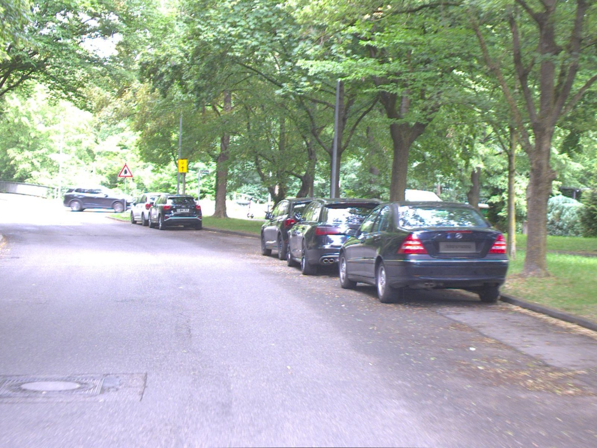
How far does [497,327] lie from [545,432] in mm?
6690

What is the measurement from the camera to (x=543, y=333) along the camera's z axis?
14.3m

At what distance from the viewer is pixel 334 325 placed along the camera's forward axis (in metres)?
15.1

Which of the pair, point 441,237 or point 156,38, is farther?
point 156,38

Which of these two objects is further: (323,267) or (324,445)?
(323,267)

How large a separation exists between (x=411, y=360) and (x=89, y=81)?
144 ft

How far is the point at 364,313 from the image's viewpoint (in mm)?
16669

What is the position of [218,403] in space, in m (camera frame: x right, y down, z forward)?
(-0.58, 1.29, 9.27)

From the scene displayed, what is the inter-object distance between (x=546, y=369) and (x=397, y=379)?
5.30ft

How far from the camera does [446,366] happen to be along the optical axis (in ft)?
37.4

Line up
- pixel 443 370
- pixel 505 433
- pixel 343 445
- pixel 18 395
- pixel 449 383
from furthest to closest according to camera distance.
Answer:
pixel 443 370, pixel 449 383, pixel 18 395, pixel 505 433, pixel 343 445

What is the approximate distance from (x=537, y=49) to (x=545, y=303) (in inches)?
262

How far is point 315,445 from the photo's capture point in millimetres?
7729

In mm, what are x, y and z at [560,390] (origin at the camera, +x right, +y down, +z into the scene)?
(2056, 1297, 10021)

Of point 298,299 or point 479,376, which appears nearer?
point 479,376

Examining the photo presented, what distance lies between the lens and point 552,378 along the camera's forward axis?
10.8 m

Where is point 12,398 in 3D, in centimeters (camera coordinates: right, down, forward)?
(-209, 127, 935)

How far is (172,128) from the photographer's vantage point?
6037 cm

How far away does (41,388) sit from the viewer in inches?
387

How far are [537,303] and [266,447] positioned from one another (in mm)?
10000

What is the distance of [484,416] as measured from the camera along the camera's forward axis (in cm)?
880

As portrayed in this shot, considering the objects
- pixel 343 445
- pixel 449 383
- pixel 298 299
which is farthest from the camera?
pixel 298 299

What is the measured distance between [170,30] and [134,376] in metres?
41.4
